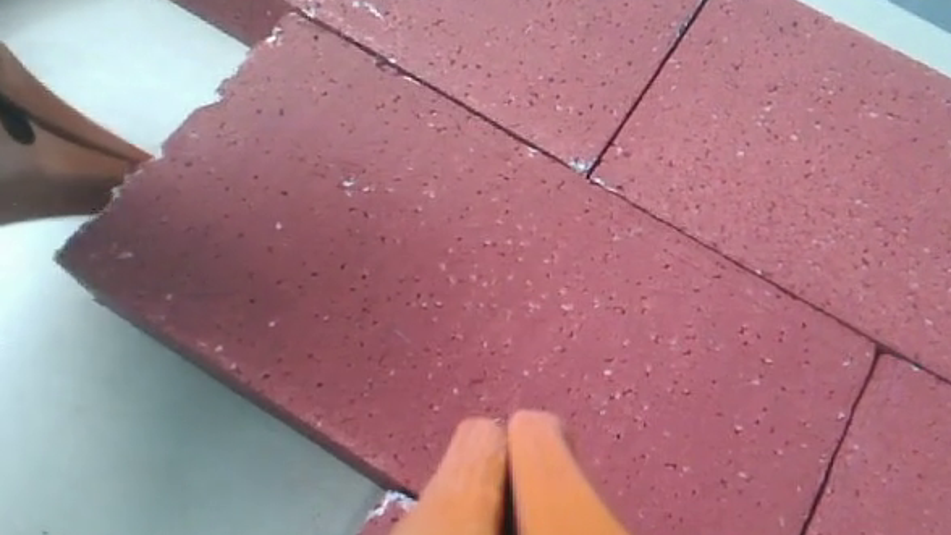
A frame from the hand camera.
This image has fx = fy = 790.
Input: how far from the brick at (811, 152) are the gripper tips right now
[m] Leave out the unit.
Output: 0.211
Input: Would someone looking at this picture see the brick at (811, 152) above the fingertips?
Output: yes
